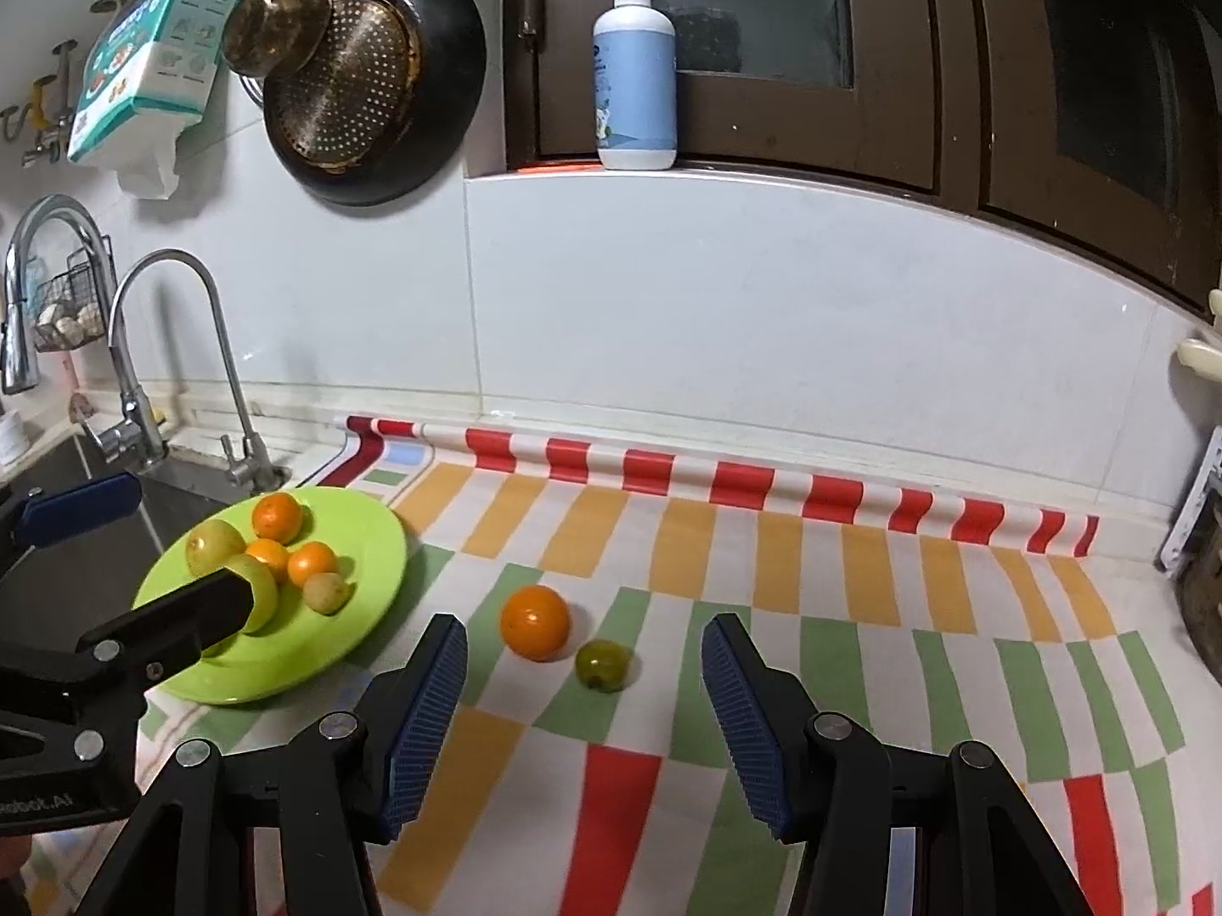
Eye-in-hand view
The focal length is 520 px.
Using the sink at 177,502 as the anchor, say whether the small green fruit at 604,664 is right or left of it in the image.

right

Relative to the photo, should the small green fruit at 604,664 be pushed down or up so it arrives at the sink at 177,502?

up

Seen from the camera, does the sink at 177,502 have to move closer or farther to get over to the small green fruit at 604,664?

closer

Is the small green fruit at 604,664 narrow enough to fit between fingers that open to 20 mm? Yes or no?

No.

